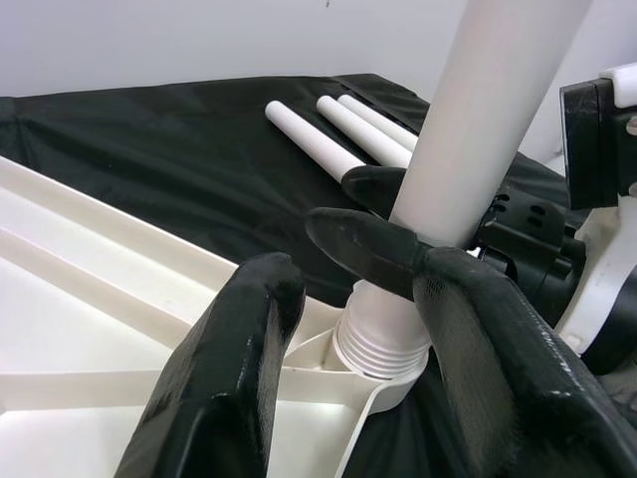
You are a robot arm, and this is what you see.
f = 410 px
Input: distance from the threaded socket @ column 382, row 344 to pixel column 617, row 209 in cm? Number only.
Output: 10.3
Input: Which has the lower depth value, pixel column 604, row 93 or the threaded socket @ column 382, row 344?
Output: pixel column 604, row 93
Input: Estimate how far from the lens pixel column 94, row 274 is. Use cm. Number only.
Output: 23.1
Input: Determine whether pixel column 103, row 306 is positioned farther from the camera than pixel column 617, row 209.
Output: Yes.
